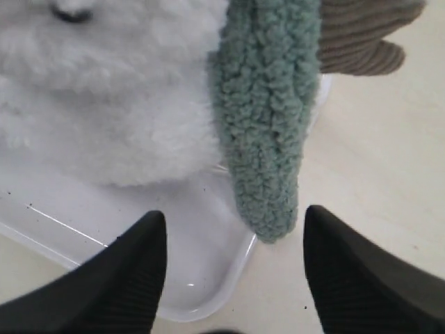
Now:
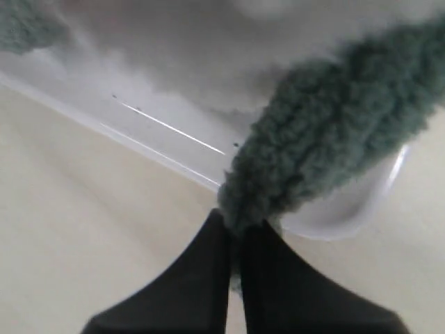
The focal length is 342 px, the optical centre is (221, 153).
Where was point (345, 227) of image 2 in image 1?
[207, 307]
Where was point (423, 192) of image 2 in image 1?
[264, 273]
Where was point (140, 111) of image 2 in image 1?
[31, 206]
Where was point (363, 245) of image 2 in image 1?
[222, 323]
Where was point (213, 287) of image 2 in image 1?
on the gripper
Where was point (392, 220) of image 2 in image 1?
[243, 299]
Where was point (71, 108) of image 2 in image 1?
out of view
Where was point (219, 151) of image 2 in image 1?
[102, 242]
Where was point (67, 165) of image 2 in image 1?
out of view
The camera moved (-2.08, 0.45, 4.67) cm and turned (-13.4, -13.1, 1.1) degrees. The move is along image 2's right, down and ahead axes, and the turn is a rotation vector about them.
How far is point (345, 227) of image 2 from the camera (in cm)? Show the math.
Match in image 1: (207, 307)
Lens distortion: small
Without the rotation = (207, 307) rotated by (13.4, 13.1, -1.1) degrees = (287, 219)
Parallax in x = 287 - 345 = -58 px
Pixels from centre = 287 - 221 = 66 px
Depth = (focal length * move right - pixels from centre * move ahead) / parallax = (342 * (-2.08) - 66 * 4.67) / (-58) = (-711.36 - 308.22) / (-58) = -1019.58 / (-58) = 17.6 cm
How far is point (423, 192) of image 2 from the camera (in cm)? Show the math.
Match in image 1: (264, 273)
Lens distortion: small
Without the rotation = (264, 273) rotated by (13.4, 13.1, -1.1) degrees = (345, 191)
Parallax in x = 345 - 423 = -78 px
Pixels from centre = 345 - 221 = 124 px
Depth = (focal length * move right - pixels from centre * move ahead) / parallax = (342 * (-2.08) - 124 * 4.67) / (-78) = (-711.36 - 579.08) / (-78) = -1290.44 / (-78) = 16.5 cm
